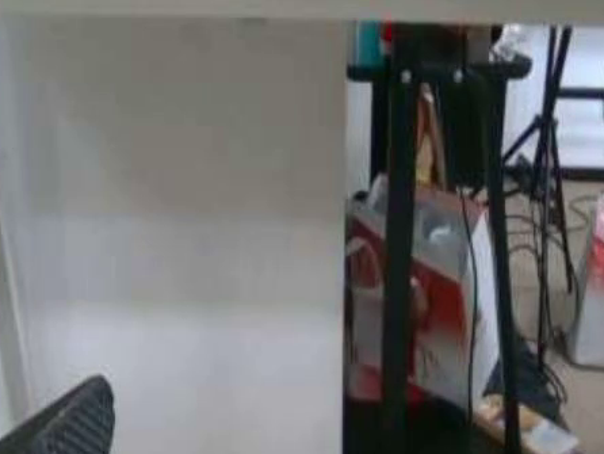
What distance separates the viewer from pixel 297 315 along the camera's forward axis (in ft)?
2.86

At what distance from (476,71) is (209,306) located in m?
0.44

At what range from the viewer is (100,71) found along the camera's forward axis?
2.649ft

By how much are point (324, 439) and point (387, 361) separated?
0.504 ft

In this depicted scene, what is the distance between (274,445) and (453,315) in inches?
13.02

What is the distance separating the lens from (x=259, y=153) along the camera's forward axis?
2.700ft

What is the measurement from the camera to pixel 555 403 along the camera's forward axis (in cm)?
121.4

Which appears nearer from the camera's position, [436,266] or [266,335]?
[266,335]

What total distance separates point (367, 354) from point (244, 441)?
0.33 m

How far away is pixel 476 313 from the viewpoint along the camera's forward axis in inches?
40.29

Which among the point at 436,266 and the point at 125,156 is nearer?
the point at 125,156

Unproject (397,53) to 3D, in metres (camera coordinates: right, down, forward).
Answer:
(0.131, -0.173, 0.908)

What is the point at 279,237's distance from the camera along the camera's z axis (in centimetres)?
84.7

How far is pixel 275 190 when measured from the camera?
833 millimetres

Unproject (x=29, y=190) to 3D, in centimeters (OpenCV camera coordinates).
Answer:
(-33.7, -3.2, 84.4)

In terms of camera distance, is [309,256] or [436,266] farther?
[436,266]

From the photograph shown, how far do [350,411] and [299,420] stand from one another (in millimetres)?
308

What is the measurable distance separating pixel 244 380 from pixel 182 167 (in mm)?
229

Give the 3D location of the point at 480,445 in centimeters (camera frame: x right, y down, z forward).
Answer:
(30.7, 28.0, 110.3)

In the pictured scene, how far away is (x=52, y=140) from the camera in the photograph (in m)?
0.83

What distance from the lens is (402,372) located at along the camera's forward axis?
101.0 cm
